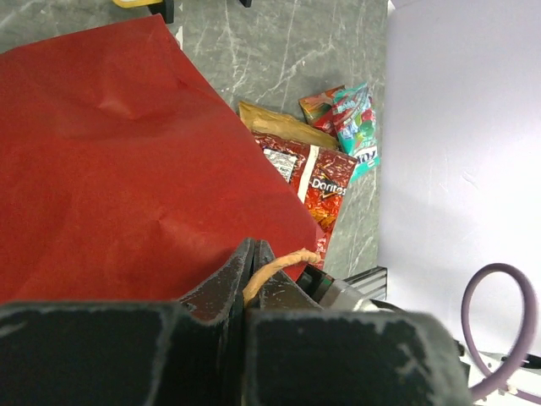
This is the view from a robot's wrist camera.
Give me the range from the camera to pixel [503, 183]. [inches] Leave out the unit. 28.7
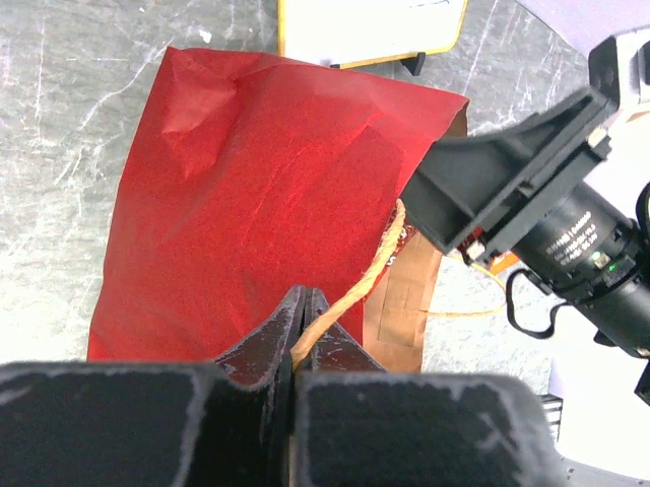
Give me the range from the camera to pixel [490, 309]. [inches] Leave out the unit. 27.5
